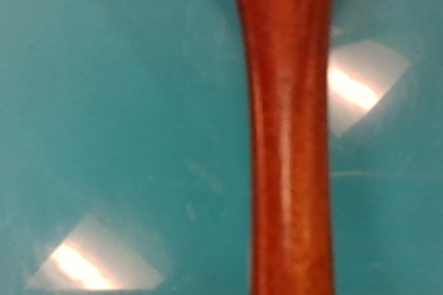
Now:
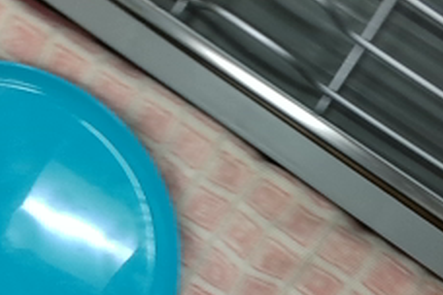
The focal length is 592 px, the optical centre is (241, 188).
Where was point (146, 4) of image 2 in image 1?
out of view
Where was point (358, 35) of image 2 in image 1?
out of view
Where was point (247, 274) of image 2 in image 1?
out of view
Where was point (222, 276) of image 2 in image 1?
out of view
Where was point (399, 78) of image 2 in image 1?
out of view
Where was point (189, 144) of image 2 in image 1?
out of view
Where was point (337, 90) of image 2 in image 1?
out of view
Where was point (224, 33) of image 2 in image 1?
out of view
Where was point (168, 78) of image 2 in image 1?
out of view
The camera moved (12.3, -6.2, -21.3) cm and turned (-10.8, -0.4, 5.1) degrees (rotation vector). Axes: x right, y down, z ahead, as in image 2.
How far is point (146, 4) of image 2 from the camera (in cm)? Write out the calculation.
Match in image 1: out of view, so can't triangulate
Estimated depth: about 25.6 cm
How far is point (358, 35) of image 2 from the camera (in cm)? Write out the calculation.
Match in image 1: out of view, so can't triangulate
Estimated depth: about 31.9 cm
